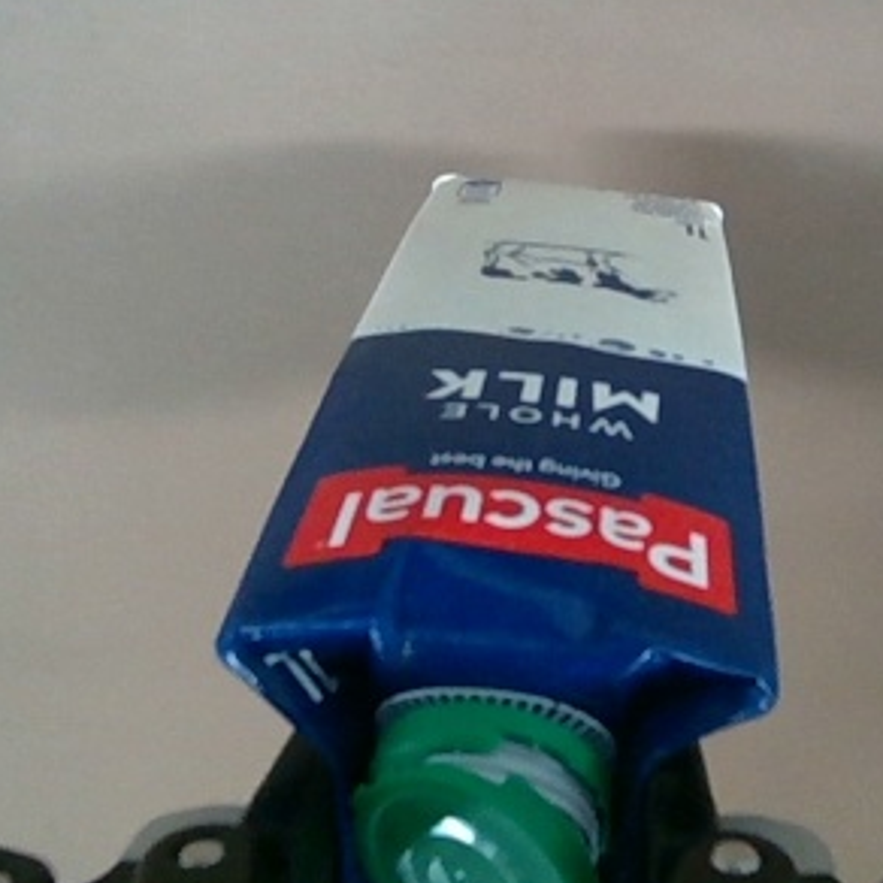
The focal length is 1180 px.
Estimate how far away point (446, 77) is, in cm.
40.2
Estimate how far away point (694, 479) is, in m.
0.16
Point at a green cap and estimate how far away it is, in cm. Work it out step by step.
Location: (482, 857)
Edges: (361, 862), (602, 849)
Apparent span = sqrt((602 - 361)^2 + (862 - 849)^2) = 241 px
Actual span ≈ 2.8 cm
Depth = focal length * actual span / apparent span = 1180 * 2.8 / 241 = 13.7 cm
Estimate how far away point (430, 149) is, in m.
0.41
